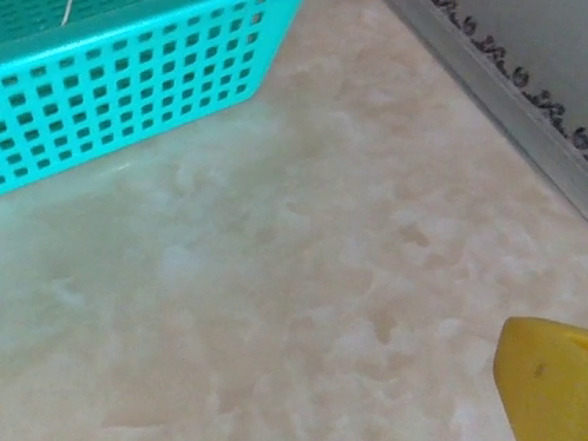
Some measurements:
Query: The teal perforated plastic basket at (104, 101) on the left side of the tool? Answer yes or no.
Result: Yes.
